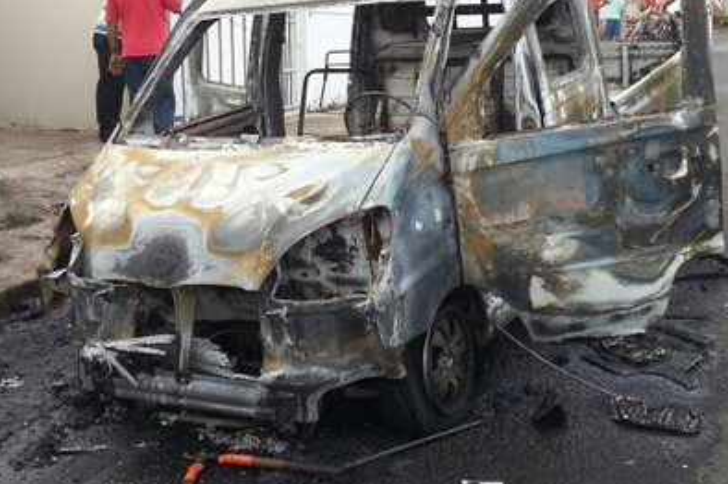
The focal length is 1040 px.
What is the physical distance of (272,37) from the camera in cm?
577

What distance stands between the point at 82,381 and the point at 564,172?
2.18 m

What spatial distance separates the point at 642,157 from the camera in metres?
4.69

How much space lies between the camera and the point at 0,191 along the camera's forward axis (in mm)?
8480

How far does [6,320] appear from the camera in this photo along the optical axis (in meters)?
5.93

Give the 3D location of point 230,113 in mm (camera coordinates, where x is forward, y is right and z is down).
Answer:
(5657, -730, -700)

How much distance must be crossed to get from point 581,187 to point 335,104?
2.11m

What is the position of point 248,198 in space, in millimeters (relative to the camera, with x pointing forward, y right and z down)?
(3836, -427, -160)

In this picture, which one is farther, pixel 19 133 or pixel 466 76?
pixel 19 133

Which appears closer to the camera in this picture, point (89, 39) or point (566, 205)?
point (566, 205)

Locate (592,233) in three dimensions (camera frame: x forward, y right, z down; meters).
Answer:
(4.55, 0.98, -0.04)

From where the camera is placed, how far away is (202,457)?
4.03 metres

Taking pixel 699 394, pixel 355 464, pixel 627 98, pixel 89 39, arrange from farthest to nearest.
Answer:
1. pixel 89 39
2. pixel 627 98
3. pixel 699 394
4. pixel 355 464

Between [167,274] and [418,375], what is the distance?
3.50ft

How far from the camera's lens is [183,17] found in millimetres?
5246

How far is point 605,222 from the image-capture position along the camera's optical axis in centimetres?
459

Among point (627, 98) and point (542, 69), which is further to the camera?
point (627, 98)

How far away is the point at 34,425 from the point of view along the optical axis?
175 inches

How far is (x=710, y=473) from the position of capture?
3887 mm

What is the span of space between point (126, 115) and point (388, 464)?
2.13 metres

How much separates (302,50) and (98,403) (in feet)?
31.8

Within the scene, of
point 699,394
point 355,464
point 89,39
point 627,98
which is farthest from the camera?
point 89,39

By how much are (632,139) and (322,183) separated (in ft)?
5.14
